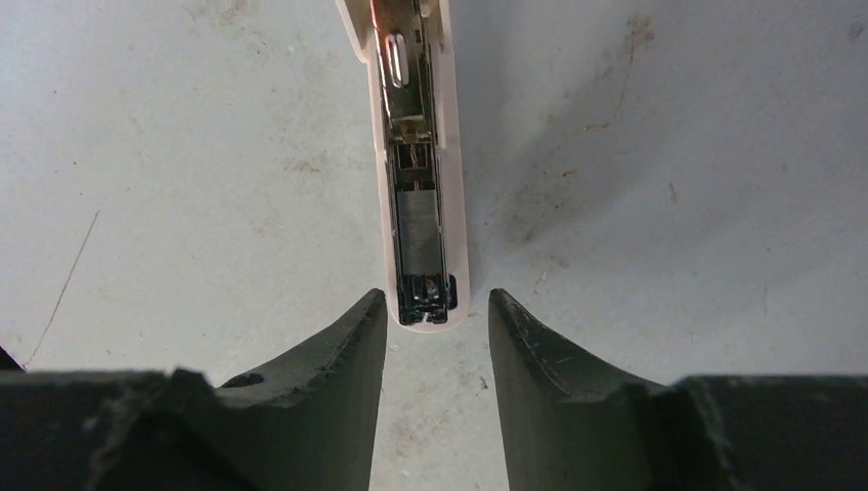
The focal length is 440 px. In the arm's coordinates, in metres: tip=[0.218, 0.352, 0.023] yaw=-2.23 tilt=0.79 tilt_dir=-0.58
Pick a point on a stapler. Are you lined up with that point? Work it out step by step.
Stapler: at (399, 30)
Spot straight below the gripper: (435, 299)
Gap right in the image ≈ -0.007 m
Gap up in the image ≈ 0.081 m
Image right, in the arm's axes = (cos(yaw), sin(yaw)) = (cos(-2.23), sin(-2.23)) = (-0.612, -0.790)
Image up, in the arm's axes = (-sin(yaw), cos(yaw)) = (0.790, -0.612)
Move = gap right × image right + gap up × image up = -0.007 × (-0.612, -0.790) + 0.081 × (0.790, -0.612) = (0.068, -0.044) m
Target = tip + move = (0.218, 0.352) + (0.068, -0.044) = (0.286, 0.308) m
Length of the move = √(0.068² + (-0.044)²) = 0.081 m
Lined up (within 0.02 m)? 0.081 ≥ 0.02, so no
